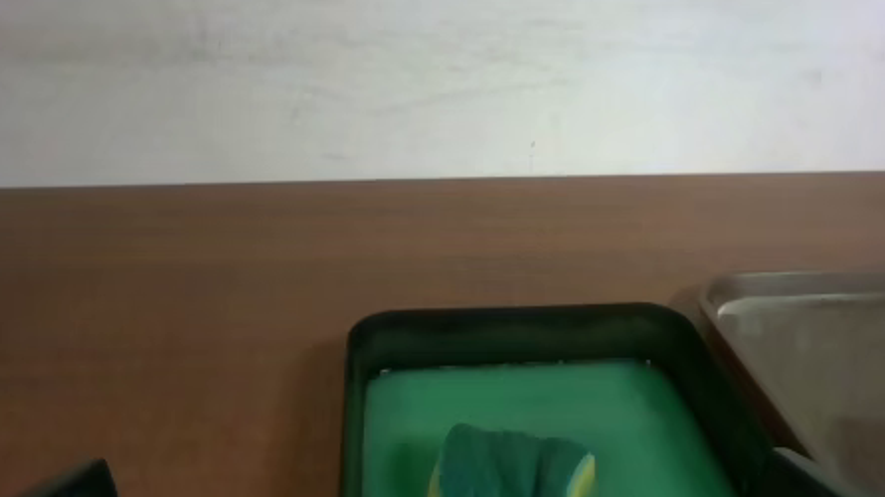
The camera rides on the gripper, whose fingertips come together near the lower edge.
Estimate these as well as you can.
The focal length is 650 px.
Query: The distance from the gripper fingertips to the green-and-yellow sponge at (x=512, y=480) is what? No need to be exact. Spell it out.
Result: Nineteen centimetres.
